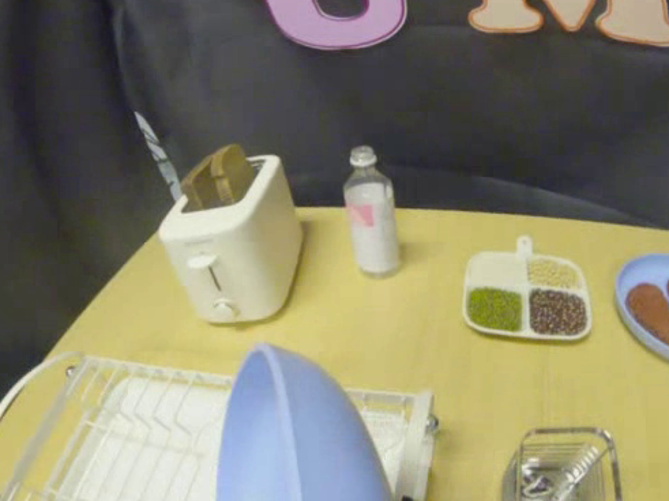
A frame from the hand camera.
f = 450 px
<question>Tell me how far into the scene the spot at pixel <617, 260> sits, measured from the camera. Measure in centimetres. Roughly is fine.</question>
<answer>Looks like 57 centimetres.</answer>
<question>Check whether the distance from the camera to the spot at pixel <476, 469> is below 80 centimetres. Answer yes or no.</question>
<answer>Yes</answer>
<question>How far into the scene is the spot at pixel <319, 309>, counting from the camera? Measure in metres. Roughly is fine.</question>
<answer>Maybe 0.58 metres.</answer>
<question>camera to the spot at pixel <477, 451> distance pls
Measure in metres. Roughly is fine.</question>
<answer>Depth: 0.37 metres.</answer>
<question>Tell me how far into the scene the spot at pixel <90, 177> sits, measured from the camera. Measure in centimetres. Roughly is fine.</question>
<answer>About 83 centimetres.</answer>
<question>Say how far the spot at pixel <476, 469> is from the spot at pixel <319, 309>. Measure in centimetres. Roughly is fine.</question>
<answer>Roughly 31 centimetres in a straight line.</answer>
